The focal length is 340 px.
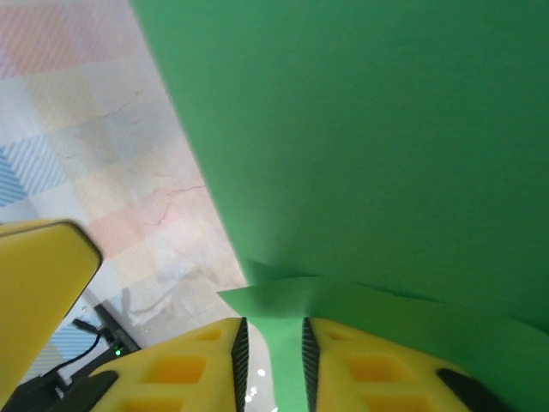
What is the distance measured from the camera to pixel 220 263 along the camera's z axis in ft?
0.392

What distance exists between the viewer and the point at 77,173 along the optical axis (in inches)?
8.26

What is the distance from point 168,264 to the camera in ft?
0.532

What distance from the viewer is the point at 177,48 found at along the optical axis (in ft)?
0.265

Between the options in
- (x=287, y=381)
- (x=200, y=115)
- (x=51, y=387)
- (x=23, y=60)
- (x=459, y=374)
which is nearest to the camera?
(x=459, y=374)

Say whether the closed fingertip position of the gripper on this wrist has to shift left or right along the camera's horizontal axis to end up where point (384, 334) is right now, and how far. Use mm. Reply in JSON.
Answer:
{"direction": "right", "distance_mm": 24}

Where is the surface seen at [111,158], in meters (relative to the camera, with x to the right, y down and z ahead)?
(-0.071, -0.022, 0.151)

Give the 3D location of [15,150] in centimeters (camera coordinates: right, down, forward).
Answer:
(-28.2, -6.2, 36.8)

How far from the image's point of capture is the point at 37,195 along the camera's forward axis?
0.400 m

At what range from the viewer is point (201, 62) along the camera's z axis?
0.077 m

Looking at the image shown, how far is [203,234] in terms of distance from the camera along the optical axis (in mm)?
118

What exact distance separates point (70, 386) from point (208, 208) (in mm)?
369

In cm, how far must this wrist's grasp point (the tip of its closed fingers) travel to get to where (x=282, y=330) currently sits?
0.8

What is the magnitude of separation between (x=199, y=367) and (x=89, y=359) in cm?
40.3

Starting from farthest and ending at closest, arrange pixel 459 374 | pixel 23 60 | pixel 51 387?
pixel 51 387 → pixel 23 60 → pixel 459 374

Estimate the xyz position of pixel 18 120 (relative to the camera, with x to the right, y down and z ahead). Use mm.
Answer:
(-204, -70, 270)

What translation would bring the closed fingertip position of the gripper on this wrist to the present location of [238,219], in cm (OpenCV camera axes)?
(-1.1, -3.2, 0.4)

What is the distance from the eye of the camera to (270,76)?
6.4 cm

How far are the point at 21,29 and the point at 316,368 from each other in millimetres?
195

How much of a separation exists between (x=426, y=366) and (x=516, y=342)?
0.056ft

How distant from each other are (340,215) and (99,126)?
0.398ft

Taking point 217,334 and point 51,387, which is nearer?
point 217,334

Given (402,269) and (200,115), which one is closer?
(402,269)

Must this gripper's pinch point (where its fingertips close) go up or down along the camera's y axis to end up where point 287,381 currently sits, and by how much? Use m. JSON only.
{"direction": "down", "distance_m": 0.023}

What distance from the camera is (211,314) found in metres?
0.151

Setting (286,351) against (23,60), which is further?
(23,60)

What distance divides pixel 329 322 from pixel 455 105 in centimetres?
5.9
